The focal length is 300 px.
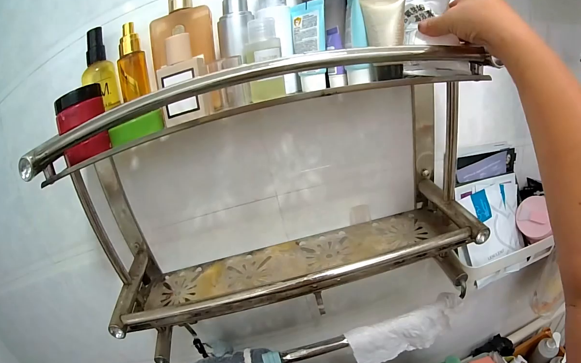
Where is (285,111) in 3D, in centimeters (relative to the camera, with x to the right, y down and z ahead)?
(-0.9, -8.8, 37.2)

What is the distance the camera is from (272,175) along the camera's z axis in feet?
1.331

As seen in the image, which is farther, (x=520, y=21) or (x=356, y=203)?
(x=356, y=203)

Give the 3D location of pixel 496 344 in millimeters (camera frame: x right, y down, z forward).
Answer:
(591, 488, 630)

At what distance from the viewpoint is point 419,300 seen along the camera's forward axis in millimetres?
526

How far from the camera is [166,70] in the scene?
0.855 ft

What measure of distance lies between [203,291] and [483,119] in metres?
0.494

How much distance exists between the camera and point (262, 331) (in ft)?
1.686

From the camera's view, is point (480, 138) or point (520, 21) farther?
point (480, 138)

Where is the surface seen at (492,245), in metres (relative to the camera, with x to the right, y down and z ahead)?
(0.320, 0.100, 0.389)

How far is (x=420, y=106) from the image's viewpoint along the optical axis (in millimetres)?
391

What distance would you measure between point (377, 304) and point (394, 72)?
0.441m

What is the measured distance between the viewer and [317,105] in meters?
0.374

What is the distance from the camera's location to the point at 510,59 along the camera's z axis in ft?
0.510

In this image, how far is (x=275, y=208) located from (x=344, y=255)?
11.9cm

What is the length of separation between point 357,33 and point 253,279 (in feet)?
1.010

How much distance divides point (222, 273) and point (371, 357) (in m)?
0.241

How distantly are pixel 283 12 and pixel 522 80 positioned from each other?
0.820 feet

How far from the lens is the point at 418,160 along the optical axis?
16.54 inches

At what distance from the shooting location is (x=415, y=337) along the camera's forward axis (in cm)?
35.8
